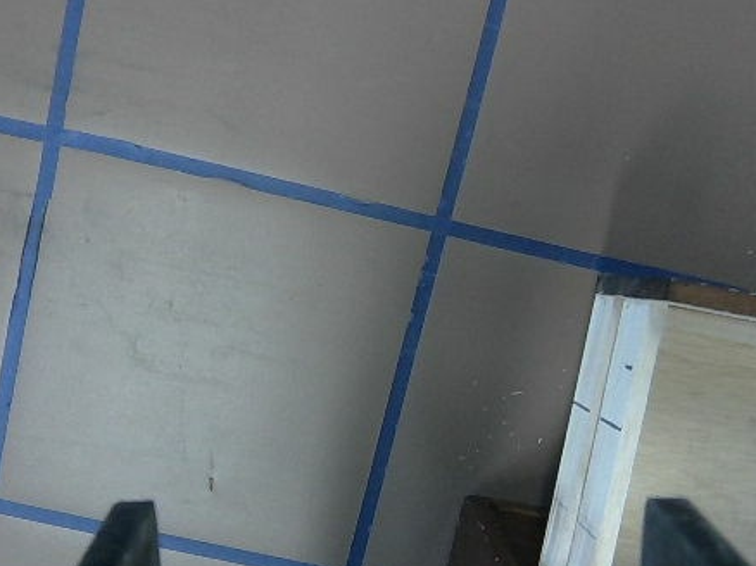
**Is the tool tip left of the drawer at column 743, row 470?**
yes

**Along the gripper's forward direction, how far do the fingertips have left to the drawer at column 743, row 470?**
0.225 m

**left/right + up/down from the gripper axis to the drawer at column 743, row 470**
right by 0.179 m, down by 0.086 m

